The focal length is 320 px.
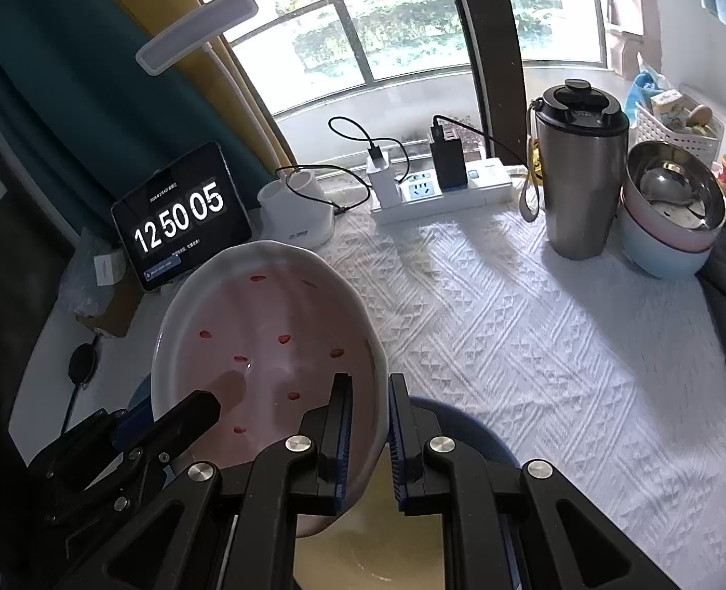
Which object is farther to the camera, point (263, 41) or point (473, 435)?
point (263, 41)

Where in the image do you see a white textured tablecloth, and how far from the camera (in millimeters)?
(527, 353), 248 millimeters

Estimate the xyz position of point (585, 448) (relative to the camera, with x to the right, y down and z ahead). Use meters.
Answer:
(0.171, 0.118, 0.180)

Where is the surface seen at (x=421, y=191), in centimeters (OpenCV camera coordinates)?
(7.4, -13.2, 38.8)

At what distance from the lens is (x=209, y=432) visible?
138 millimetres

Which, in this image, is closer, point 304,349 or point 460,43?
point 304,349

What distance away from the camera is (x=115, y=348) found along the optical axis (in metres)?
0.450

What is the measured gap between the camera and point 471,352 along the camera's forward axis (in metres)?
0.269

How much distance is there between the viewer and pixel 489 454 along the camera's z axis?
0.482 feet

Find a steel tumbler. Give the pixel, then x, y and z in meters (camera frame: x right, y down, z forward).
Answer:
(584, 177), at (0.185, -0.099, 0.207)

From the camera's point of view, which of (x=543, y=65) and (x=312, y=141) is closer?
(x=543, y=65)

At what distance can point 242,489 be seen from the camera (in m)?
0.065

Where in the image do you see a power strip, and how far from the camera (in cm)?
(457, 202), 37.5 cm

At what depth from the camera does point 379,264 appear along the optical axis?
37.2 cm

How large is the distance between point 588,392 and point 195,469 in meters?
0.270

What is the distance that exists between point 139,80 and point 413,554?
62.5 centimetres

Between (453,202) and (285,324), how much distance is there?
0.296 m

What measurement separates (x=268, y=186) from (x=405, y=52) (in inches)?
64.15

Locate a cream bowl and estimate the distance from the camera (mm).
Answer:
(371,572), 177 mm

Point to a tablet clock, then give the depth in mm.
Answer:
(182,218), 449 mm

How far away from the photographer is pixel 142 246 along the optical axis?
45.7 cm

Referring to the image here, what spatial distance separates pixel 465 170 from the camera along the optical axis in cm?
35.3
